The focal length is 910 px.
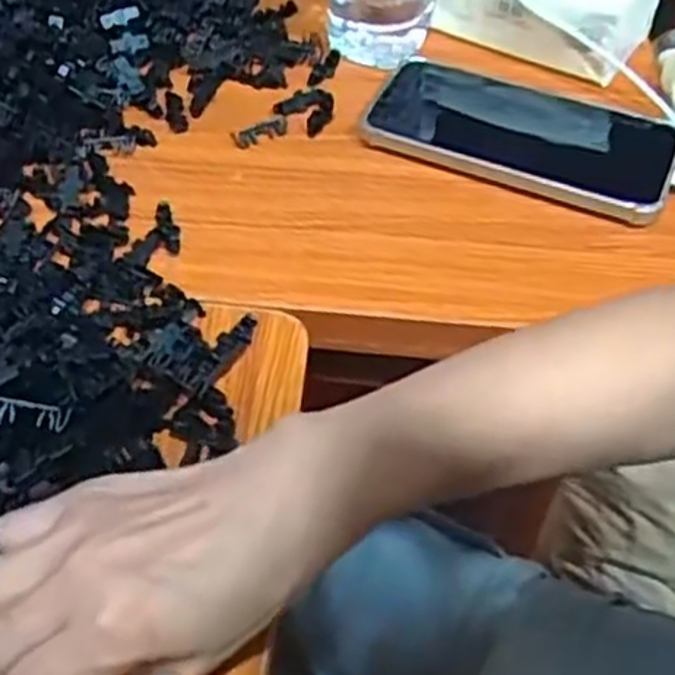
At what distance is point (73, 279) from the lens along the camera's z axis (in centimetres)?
43.0

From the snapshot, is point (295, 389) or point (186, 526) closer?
point (186, 526)

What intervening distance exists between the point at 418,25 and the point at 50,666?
1.484ft

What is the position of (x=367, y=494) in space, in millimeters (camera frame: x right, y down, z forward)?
(9, 52, 318)

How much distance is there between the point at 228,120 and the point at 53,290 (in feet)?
0.59

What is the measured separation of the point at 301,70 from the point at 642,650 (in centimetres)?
37.7

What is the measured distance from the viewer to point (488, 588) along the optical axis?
0.54 meters

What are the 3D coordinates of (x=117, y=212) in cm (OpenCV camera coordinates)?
(-12.1, -6.9, 49.0)

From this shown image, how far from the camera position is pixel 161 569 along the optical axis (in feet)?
0.95

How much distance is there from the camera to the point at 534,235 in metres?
0.49

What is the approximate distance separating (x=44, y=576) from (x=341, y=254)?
24.0 centimetres

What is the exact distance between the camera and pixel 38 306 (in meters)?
0.41

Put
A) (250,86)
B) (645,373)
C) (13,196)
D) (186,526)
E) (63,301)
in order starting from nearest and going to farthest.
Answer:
(186,526)
(645,373)
(63,301)
(13,196)
(250,86)

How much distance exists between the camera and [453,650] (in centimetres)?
53.2

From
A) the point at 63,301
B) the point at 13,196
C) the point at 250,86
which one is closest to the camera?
the point at 63,301

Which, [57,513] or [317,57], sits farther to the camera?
[317,57]

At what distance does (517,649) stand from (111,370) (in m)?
0.27

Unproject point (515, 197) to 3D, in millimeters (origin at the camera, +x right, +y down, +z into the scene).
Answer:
(96, -77, 510)

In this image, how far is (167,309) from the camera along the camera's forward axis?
0.44 metres

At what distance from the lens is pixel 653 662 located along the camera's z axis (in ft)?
1.65

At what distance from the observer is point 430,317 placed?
46.2cm

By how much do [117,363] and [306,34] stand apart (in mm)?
298

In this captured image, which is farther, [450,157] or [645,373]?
[450,157]
